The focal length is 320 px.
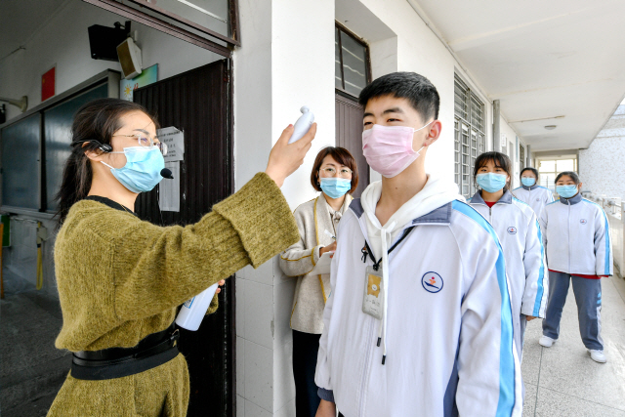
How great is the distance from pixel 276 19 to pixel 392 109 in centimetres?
116

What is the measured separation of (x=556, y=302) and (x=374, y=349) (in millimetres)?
3342

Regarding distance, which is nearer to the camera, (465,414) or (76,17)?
(465,414)

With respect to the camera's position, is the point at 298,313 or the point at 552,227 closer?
the point at 298,313

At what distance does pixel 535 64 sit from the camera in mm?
5320

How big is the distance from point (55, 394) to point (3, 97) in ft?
12.0

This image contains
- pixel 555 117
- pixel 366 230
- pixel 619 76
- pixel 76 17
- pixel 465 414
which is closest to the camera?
pixel 465 414

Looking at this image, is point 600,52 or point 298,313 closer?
point 298,313

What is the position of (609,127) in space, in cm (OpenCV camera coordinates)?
(1329, -362, 1424)

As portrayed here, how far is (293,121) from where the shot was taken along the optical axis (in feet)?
6.39

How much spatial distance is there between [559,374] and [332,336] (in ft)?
9.23

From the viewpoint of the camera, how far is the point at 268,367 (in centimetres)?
183

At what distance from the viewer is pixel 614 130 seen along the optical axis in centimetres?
1437

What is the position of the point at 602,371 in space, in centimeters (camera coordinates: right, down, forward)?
(255, 144, 281)

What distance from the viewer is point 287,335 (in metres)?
1.90

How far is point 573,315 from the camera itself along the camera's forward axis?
4.06 m

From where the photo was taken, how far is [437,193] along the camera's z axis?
992mm

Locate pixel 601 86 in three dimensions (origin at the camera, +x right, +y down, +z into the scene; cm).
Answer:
(586, -248, 647)

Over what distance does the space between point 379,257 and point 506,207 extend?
190cm

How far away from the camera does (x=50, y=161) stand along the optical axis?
370cm

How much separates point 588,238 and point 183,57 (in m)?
3.98

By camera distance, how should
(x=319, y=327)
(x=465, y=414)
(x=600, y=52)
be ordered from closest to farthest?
1. (x=465, y=414)
2. (x=319, y=327)
3. (x=600, y=52)

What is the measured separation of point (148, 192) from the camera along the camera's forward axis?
257 cm
